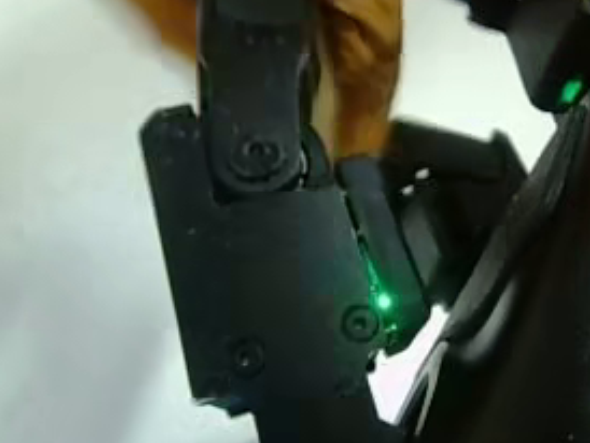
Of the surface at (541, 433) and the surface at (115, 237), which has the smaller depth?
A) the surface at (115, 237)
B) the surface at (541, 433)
B)
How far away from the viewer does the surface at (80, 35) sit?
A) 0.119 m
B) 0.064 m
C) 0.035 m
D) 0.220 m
D)
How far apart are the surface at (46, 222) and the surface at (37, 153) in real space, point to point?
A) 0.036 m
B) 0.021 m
B)
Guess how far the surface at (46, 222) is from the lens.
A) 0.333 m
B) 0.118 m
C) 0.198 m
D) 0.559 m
C)
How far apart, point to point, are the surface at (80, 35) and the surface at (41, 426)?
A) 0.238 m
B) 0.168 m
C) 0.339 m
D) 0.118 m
D)
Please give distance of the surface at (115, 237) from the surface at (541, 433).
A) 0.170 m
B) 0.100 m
A)
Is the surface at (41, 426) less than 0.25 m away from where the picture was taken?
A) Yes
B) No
A)
